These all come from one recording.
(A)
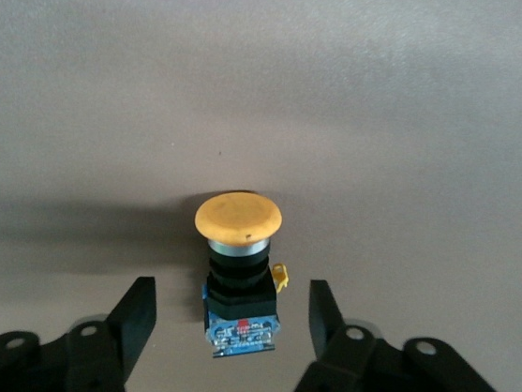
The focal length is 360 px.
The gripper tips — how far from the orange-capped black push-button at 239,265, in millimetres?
22 mm
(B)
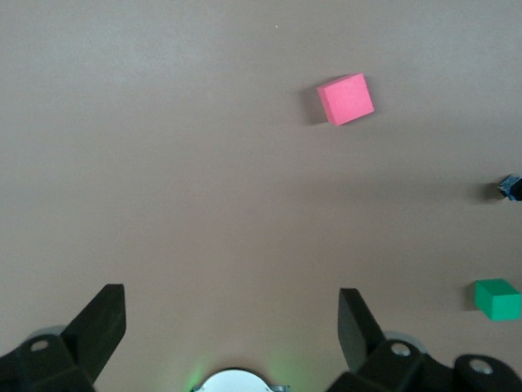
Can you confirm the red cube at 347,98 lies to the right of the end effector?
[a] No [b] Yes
b
